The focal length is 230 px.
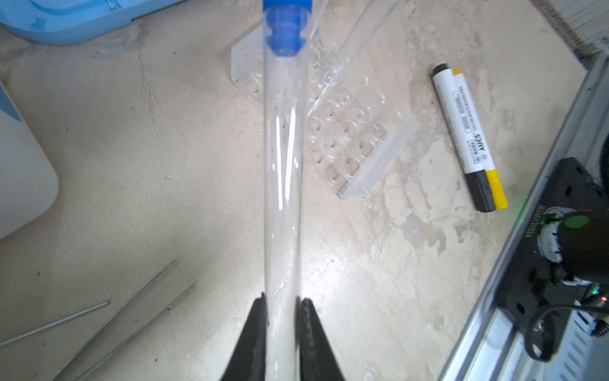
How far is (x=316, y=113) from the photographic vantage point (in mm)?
203

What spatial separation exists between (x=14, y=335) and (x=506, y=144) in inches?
17.28

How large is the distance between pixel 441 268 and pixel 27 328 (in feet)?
1.00

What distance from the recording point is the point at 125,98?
15.6 cm

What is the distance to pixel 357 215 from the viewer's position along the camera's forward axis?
0.669 ft

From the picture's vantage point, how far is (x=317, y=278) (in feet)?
0.61

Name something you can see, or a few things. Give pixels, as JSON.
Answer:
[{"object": "clear rack", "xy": [346, 131]}]

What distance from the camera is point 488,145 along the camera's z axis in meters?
0.27

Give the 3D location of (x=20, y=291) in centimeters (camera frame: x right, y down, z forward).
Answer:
(-17.0, 5.7, 12.5)

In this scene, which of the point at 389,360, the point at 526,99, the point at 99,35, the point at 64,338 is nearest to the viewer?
the point at 64,338

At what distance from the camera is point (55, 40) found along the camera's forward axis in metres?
0.14

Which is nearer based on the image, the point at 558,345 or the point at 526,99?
the point at 558,345

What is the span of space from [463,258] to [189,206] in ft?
0.82

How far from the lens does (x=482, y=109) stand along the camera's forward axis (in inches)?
10.71

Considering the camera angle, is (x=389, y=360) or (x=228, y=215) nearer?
(x=228, y=215)

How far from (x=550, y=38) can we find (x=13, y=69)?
57.3 cm

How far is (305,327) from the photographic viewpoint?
0.258 feet

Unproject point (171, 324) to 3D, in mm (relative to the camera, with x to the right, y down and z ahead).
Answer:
(-89, 83, 149)
